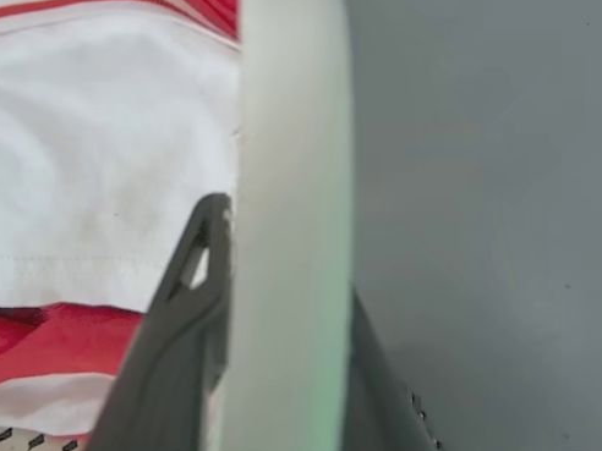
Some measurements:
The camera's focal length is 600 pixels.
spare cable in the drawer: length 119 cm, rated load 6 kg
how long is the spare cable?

The spare cable is 119 cm long.

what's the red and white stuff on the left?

It's a piece of red and white fabric, possibly a garment.

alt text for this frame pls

Wrist-camera view of a blurry pale strip running between red and white fabric and a plain grey surface.

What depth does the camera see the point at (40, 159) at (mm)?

200 mm

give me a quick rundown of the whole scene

A pale, out-of-focus strip runs from top to bottom through the middle of the view, with dark gripper-like parts behind it near the bottom. Red and white cloth fills much of the left side, and a plain grey surface covers the right.

